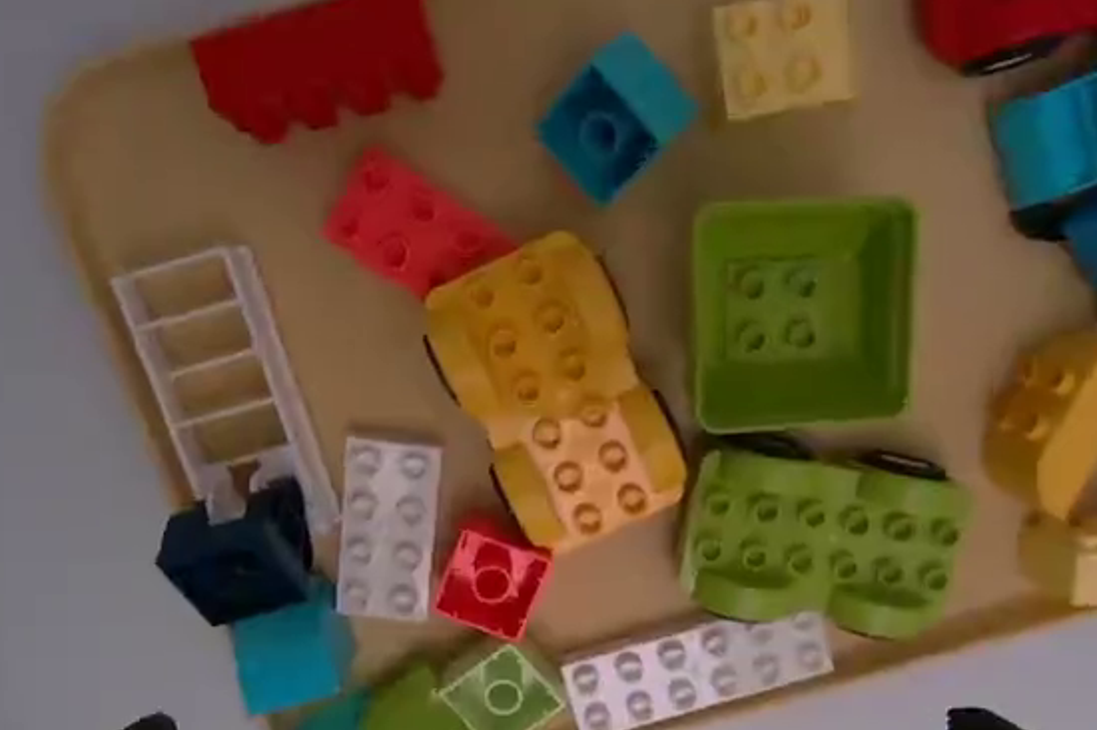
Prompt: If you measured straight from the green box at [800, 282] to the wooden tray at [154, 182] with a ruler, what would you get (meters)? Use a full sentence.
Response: The segment joining the green box at [800, 282] and the wooden tray at [154, 182] has a length of 0.207 meters.

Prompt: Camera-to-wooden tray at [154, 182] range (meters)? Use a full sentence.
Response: From where the picture was taken, the wooden tray at [154, 182] is about 0.245 meters away.

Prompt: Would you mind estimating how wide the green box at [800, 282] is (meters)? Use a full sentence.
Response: The estimated width of the green box at [800, 282] is 0.064 meters.

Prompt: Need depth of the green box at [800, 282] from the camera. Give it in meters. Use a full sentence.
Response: As far as I can tell, the green box at [800, 282] is 0.244 meters from the camera.

